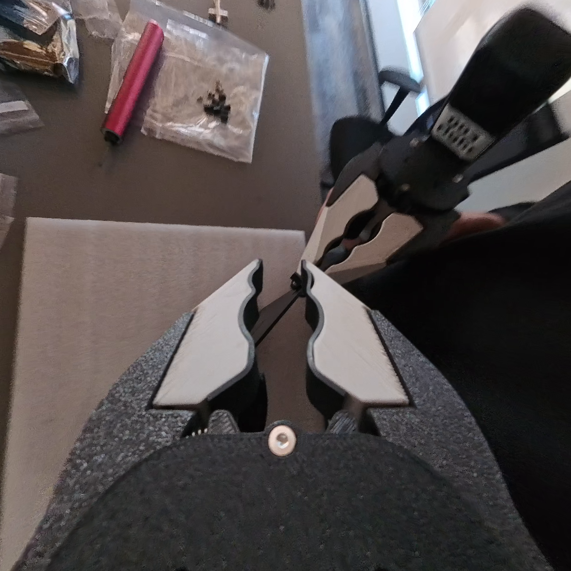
Q: How far does the thin black plate located at (275, 312) sit from the white foam sheet located at (123, 293)?
A: That's roughly 17.4 cm.
Q: Need the closer of the thin black plate located at (275, 312) and the white foam sheet located at (123, 293) to the camera.
A: The thin black plate, I think.
Q: Who is nearer to the camera, the spot at pixel (422, 404) or the spot at pixel (70, 536)?
A: The spot at pixel (70, 536) is closer.
Q: Please compute the straight-line distance between the spot at pixel (185, 344) and the spot at pixel (70, 536).
A: About 4.5 cm.
Q: Next, the distance between the spot at pixel (125, 188) and the spot at pixel (529, 316).
A: Roughly 36.6 cm.
Q: Does the spot at pixel (304, 67) or the spot at pixel (125, 188) sit farther from the camera?
A: The spot at pixel (304, 67) is more distant.
Q: Distance from camera: which is greater, the spot at pixel (185, 344) or the spot at pixel (85, 43)?
A: The spot at pixel (85, 43) is further.
